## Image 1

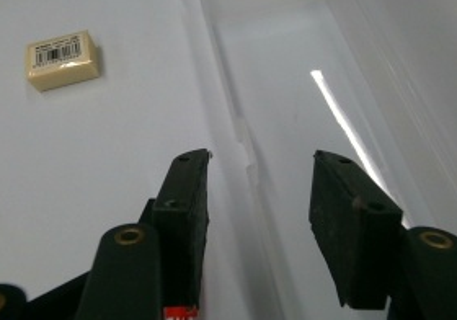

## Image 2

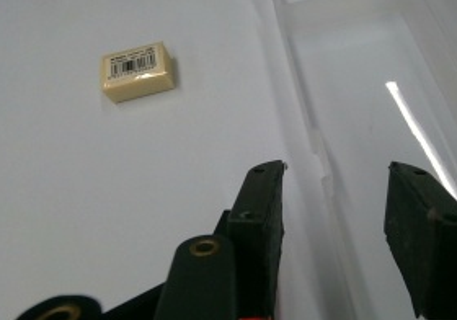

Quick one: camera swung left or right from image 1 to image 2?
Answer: left
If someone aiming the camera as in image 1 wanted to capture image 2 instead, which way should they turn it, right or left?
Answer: left
